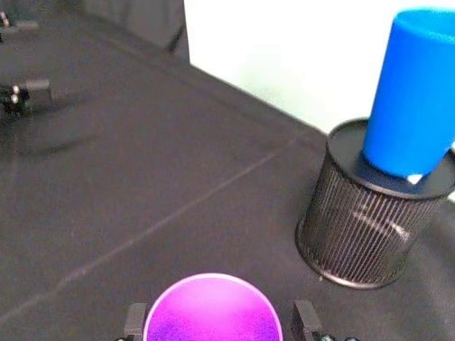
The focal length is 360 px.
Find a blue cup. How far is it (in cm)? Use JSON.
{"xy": [431, 87], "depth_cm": 17.7}
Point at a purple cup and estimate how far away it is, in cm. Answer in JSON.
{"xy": [214, 334], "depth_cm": 17.8}
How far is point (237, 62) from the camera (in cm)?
89.0
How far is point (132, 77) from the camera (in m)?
0.53
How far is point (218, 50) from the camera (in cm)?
92.7
